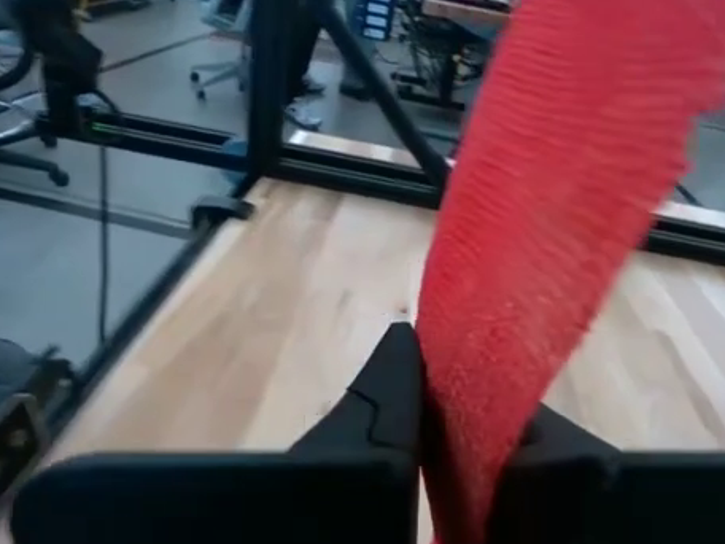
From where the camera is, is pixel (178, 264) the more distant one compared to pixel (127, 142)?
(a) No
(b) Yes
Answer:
a
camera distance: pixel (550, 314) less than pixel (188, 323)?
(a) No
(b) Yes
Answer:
b
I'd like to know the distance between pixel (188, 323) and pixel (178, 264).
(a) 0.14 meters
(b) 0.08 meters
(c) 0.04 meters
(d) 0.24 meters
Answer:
b
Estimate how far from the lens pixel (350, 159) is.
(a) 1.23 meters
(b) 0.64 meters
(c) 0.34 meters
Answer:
b
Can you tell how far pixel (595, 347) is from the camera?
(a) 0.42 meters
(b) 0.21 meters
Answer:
a
